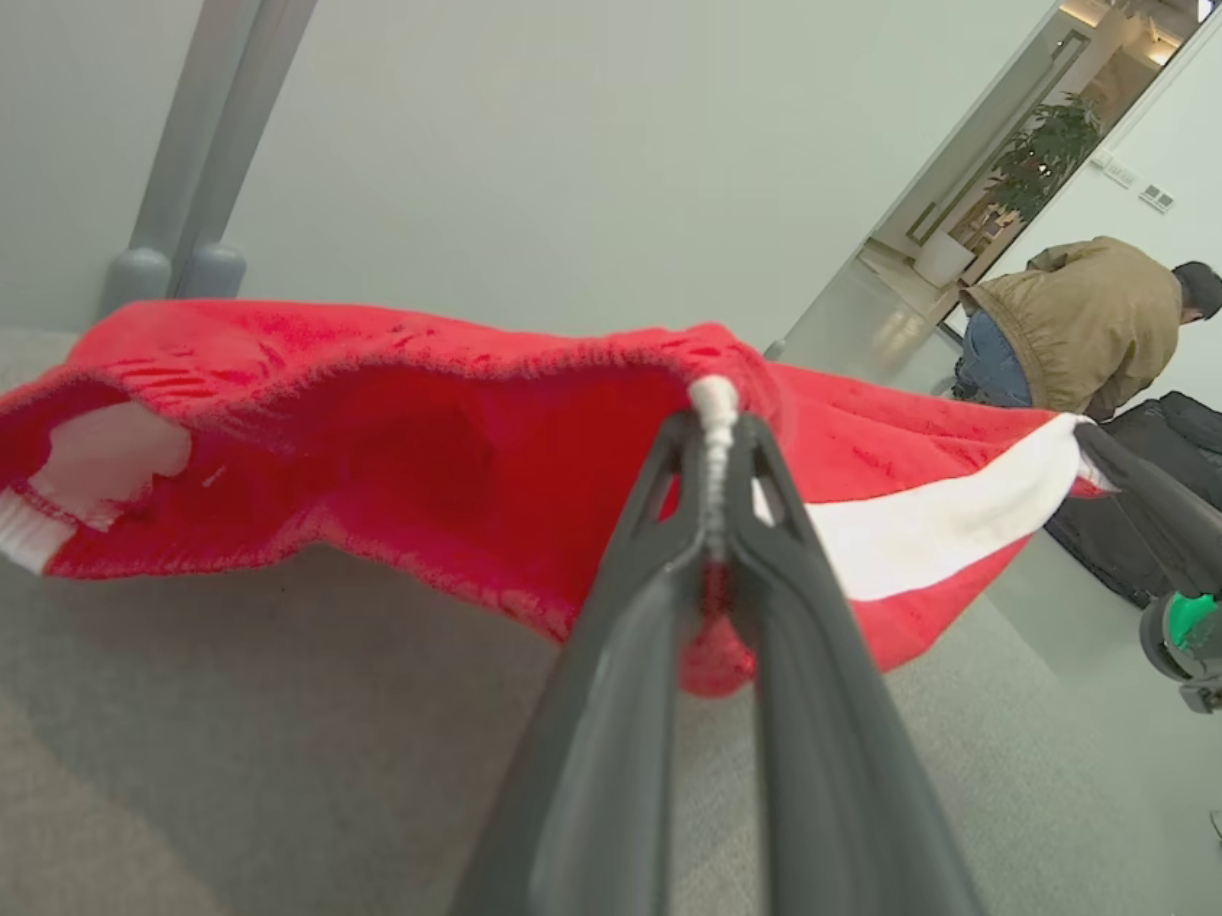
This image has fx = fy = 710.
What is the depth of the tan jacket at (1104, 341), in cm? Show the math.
True size ≈ 46.1 cm
Endpoints: (1043, 251), (1138, 391)
Size in the image = √((1138 − 1043)² + (391 − 251)²) = 169 px
Depth = focal length × true size ÷ size in the image = 710 × 46.1 ÷ 169 = 193.7 cm
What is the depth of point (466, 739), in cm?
22.6
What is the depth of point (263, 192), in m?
0.539
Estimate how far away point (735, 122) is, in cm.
78.6
